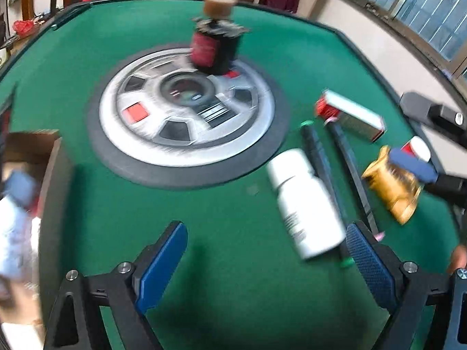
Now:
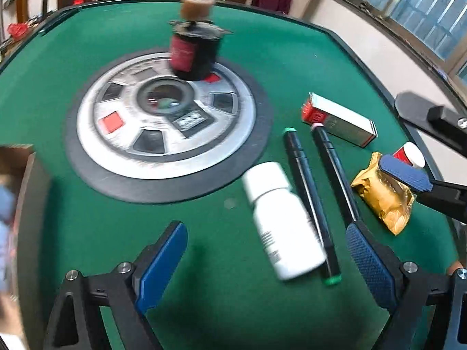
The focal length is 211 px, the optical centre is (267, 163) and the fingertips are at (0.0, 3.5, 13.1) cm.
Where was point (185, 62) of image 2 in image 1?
[207, 57]
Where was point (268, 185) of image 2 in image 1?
[293, 171]
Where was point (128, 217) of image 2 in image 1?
[155, 203]
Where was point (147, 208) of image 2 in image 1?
[175, 194]
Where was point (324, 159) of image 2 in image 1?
[337, 152]
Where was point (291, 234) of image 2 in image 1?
[312, 217]
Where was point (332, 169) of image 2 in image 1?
[344, 162]
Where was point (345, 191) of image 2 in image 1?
[356, 182]
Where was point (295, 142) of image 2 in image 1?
[311, 135]
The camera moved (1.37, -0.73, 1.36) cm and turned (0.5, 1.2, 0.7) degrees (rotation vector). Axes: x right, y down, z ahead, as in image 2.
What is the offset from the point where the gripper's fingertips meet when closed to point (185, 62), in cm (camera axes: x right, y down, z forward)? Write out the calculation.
In image 1: (207, 57)
Lens distortion: too large to triangulate
Depth ≈ 19.6 cm
Right of the camera ≈ -8.8 cm
Down from the camera ≈ -10.9 cm
Offset = (right, down, depth) - fingertips = (-8.8, -10.9, 19.6) - (0.0, 3.5, 13.1) = (-8.8, -14.4, 6.5) cm
Between the fingers? no
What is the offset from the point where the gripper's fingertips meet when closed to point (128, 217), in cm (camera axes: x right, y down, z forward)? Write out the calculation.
In image 1: (155, 203)
Lens distortion: too large to triangulate
Depth ≈ 12.1 cm
Right of the camera ≈ -9.8 cm
Down from the camera ≈ 3.8 cm
Offset = (right, down, depth) - fingertips = (-9.8, 3.8, 12.1) - (0.0, 3.5, 13.1) = (-9.8, 0.3, -1.0) cm
Between the fingers? no
